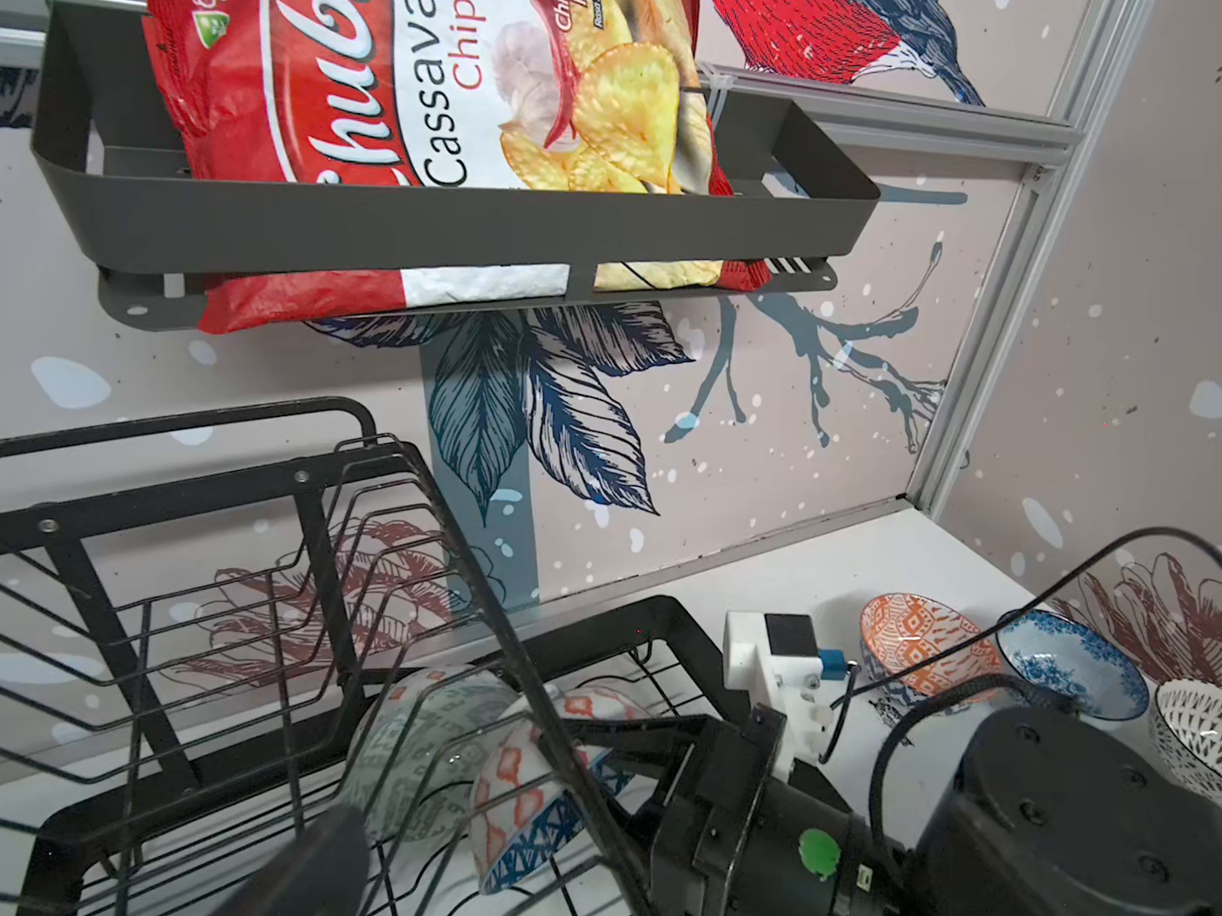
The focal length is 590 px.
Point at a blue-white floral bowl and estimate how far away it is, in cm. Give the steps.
Position in the image: (1057, 652)
Endpoints: (1059, 692), (1095, 632)
Size in pixels = sqrt((1095 - 1059)**2 + (692 - 632)**2) = 70 px
True size ~ 6.1 cm
Distance = focal length * true size / size in pixels = 590 * 6.1 / 70 = 51.4 cm
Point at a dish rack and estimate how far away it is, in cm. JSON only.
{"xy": [182, 859], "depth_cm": 34.9}
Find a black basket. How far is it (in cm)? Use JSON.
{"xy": [153, 221], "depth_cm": 20.7}
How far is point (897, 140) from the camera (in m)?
0.491
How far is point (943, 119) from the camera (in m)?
0.495
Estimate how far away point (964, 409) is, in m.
0.769
